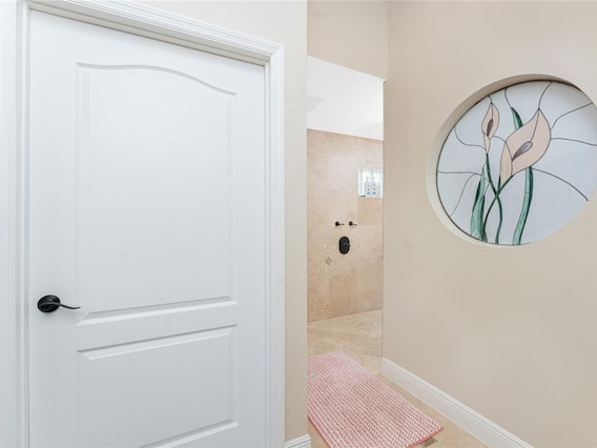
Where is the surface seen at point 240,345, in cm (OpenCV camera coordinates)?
(-27, 58, 141)

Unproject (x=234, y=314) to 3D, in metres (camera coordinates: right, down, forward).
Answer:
(-0.29, 0.43, 1.39)

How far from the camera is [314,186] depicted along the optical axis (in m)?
3.58

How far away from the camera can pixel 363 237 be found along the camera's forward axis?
396 centimetres

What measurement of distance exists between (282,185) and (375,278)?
10.0ft

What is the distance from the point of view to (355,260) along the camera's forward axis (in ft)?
12.8

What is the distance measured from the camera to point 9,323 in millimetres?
1034

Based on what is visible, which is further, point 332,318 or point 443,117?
point 332,318

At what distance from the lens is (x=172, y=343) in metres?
1.29

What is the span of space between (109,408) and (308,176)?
281cm

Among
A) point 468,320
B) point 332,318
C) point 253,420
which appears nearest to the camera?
point 253,420

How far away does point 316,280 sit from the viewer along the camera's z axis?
143 inches

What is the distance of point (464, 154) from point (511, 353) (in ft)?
3.80

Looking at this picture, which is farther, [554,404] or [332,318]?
[332,318]

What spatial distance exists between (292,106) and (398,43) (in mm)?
1311

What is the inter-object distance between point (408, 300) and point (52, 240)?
2.03m

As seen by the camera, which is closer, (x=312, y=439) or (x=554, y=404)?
(x=554, y=404)

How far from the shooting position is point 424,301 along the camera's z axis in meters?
1.99

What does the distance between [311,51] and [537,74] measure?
4.36 feet

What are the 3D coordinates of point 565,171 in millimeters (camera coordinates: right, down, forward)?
(1267, -246, 1341)

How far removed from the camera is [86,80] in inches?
45.6

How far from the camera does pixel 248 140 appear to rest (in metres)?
1.41

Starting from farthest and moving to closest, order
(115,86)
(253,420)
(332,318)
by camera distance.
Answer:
(332,318)
(253,420)
(115,86)
